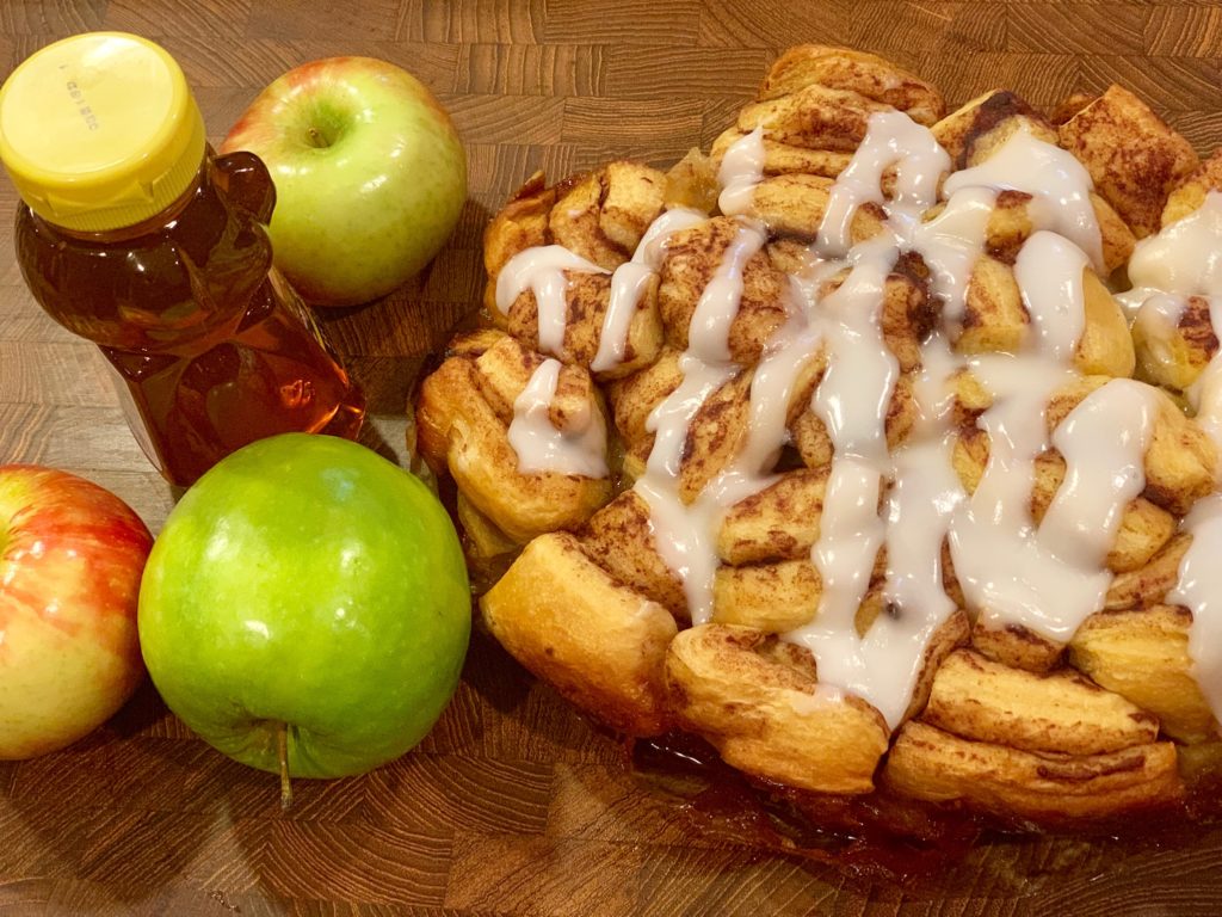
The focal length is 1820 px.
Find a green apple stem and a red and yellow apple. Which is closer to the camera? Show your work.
Green apple stem: at (284, 765), depth ≈ 42.6 cm
Red and yellow apple: at (355, 174), depth ≈ 48.8 cm
Compare the depths: 42.6 < 48.8
Closer: green apple stem
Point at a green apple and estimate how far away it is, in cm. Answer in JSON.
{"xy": [306, 607], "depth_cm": 41.3}
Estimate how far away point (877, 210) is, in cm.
45.3
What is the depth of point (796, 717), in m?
0.410
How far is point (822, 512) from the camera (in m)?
0.419
